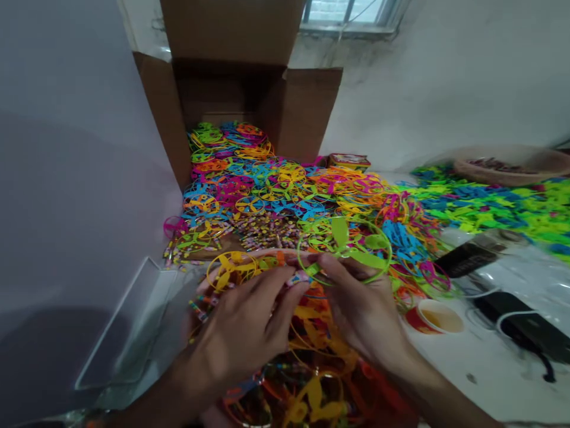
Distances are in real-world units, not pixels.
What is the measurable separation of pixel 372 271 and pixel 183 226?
20.89 inches

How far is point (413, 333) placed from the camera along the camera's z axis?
430mm

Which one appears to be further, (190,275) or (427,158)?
(427,158)

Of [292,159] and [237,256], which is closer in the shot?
[237,256]

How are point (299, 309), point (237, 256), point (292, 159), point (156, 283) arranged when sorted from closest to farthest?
1. point (299, 309)
2. point (237, 256)
3. point (156, 283)
4. point (292, 159)

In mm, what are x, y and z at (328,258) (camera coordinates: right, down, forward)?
(39, 56, 188)

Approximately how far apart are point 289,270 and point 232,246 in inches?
14.76

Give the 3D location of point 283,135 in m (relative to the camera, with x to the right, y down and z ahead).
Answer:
(-0.011, -0.390, 0.708)

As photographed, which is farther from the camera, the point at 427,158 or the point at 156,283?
the point at 427,158

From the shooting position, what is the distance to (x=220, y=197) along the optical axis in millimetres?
653

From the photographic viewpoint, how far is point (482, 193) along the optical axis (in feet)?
3.193

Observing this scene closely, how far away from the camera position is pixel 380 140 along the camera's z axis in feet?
3.813

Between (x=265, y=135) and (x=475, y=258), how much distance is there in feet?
2.749

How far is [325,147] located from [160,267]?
3.903 ft

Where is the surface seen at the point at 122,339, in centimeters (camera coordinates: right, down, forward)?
(-29.1, 30.1, 29.3)

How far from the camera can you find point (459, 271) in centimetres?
56.9

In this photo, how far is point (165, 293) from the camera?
0.380 metres

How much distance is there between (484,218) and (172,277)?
1095mm

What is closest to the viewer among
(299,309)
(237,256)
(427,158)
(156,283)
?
(299,309)

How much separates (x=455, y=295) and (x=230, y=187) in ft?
2.359

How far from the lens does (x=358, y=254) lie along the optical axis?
0.679 feet

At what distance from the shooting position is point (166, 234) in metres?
0.462

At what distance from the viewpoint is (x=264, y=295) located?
0.159m
